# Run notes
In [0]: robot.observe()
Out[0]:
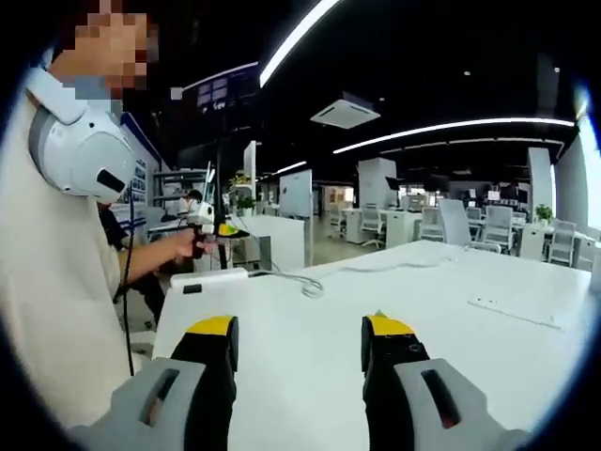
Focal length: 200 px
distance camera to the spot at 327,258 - 3329 millimeters
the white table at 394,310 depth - 332 millimeters
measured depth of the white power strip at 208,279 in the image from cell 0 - 483 millimeters
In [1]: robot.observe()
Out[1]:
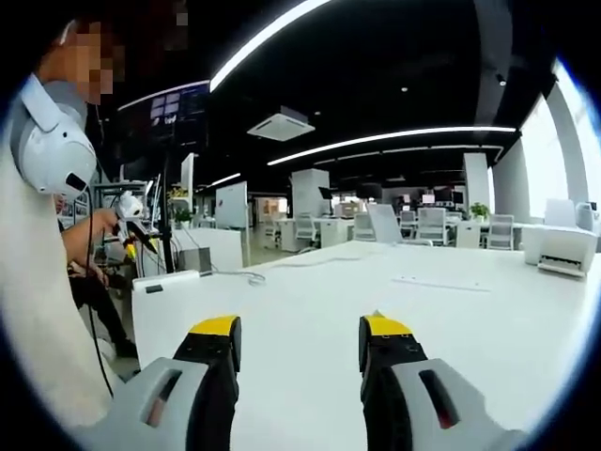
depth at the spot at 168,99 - 651 millimeters
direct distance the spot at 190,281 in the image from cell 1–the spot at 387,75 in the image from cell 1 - 3013 millimeters
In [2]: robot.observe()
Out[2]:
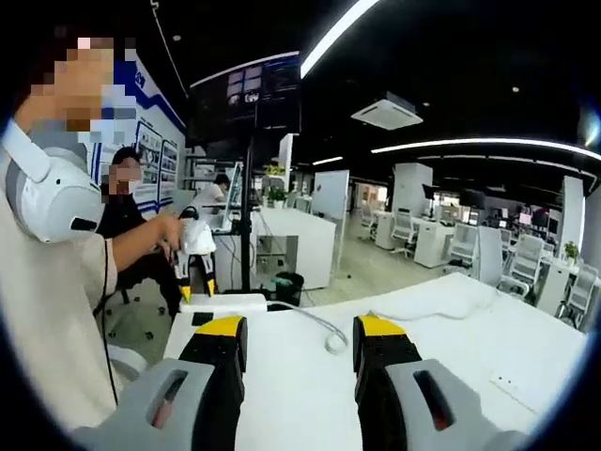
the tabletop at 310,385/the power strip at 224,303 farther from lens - The power strip
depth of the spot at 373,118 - 2881 millimeters
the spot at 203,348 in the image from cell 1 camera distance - 70 millimeters
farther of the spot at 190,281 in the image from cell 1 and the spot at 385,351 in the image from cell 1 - The spot at 190,281 in the image from cell 1
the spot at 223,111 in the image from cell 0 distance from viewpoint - 716 millimeters
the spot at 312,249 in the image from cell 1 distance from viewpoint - 4316 millimeters
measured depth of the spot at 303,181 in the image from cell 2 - 5309 millimeters
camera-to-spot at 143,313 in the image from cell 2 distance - 1226 millimeters
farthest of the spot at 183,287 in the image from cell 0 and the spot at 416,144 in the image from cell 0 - The spot at 416,144 in the image from cell 0
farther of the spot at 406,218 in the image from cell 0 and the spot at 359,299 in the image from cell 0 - The spot at 406,218 in the image from cell 0
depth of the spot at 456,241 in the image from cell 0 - 1024 millimeters
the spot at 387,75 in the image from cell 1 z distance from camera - 1880 millimeters
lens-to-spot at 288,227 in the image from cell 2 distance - 1940 millimeters
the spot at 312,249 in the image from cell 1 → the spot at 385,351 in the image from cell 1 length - 4272 millimeters
